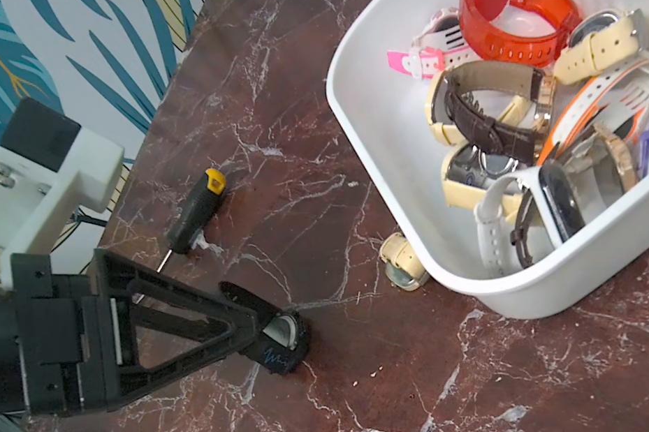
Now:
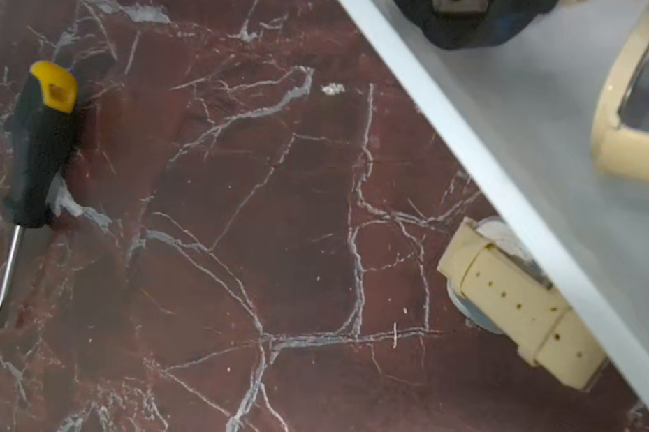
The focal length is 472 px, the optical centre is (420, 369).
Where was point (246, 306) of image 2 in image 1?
[285, 289]
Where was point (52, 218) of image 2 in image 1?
[189, 250]
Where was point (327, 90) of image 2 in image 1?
[350, 184]
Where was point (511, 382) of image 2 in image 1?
[410, 315]
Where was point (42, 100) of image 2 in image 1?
[207, 185]
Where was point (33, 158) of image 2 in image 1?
[192, 214]
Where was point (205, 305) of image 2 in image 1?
[263, 290]
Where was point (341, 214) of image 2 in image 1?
[344, 240]
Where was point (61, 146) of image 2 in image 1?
[208, 212]
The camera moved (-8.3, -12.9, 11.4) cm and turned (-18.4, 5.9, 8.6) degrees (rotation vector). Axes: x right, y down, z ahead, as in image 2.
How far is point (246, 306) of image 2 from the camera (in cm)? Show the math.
Same point in image 1: (285, 289)
Lens distortion: small
Without the rotation = (285, 289) rotated by (18.4, -5.9, -8.6) degrees = (187, 141)
Shift in y = 141 - 306 = -165 px
Pixels from centre = 141 - 369 = -228 px
Depth = (focal length * move down - pixels from centre * move ahead) / shift = (472 * (-12.9) - (-228) * 11.4) / (-165) = (-6088.8 - (-2599.2)) / (-165) = -3489.6 / (-165) = 21.1 cm
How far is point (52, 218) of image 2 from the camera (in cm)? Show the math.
Same point in image 1: (189, 250)
Lens distortion: small, but non-square pixels can throw off triangulation
Estimated depth: about 28.6 cm
